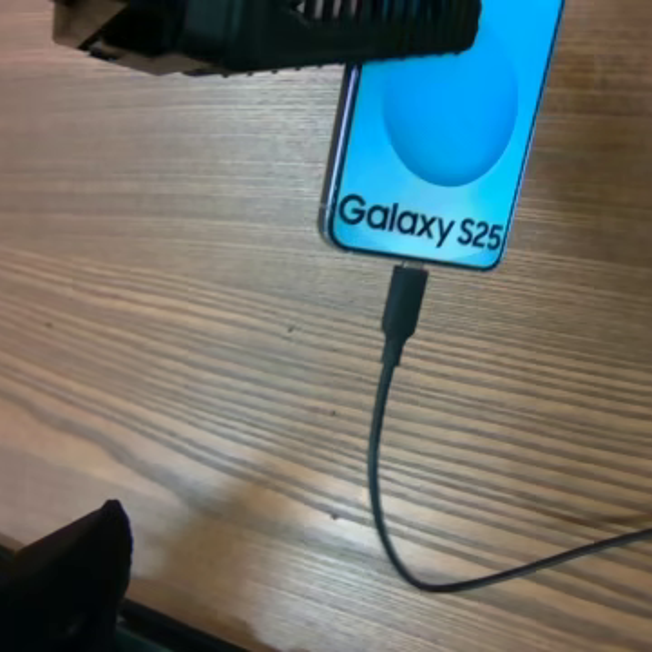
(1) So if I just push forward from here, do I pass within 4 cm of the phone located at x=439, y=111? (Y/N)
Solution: N
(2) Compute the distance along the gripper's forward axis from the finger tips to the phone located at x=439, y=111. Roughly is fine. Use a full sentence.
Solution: Along where the gripper points, the separation between its tips and the phone located at x=439, y=111 is 0.12 m.
